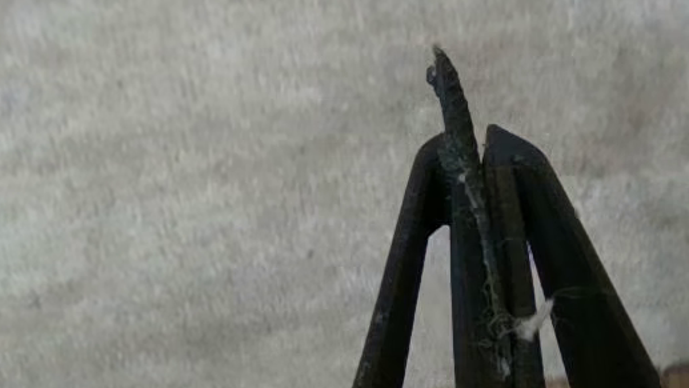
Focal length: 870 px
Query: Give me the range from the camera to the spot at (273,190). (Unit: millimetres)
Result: 571 mm from the camera.
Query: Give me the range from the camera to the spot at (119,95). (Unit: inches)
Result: About 22.5 in.
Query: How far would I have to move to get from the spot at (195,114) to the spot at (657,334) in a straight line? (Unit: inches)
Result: ~13.1 in
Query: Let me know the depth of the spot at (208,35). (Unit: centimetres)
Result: 55.9 cm.
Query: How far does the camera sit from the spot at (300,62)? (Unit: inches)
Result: That's 21.9 in.
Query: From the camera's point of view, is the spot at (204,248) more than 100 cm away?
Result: Nope.
